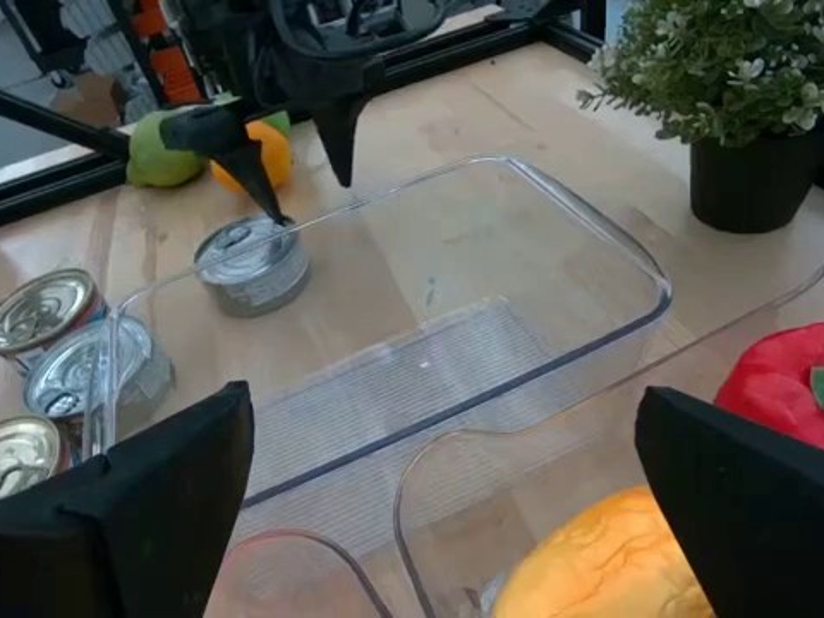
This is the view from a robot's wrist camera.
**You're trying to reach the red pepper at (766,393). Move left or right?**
right

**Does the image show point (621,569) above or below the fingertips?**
below

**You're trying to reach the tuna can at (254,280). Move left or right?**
left

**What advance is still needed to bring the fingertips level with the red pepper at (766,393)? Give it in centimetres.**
8.3 centimetres

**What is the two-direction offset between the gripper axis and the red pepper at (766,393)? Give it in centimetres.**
12.7 centimetres right, 4.3 centimetres down

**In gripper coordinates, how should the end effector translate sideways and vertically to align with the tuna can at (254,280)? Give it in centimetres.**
11.0 centimetres left, 6.6 centimetres down

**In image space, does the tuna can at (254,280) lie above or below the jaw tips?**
above

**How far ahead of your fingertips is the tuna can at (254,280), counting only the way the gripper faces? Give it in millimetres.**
297 millimetres

